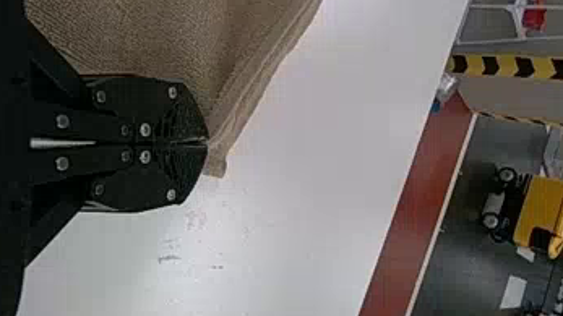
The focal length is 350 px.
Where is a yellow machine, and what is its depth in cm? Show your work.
Pixel: (528, 209)
Edges: (518, 244), (540, 178)
Apparent span = sqrt((540 - 518)**2 + (244 - 178)**2) = 70 px
True span ~ 71.0 cm
Depth = focal length * true span / apparent span = 350 * 71.0 / 70 = 355.0 cm
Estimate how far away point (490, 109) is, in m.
2.67
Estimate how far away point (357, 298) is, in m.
0.48
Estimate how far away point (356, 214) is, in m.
0.44
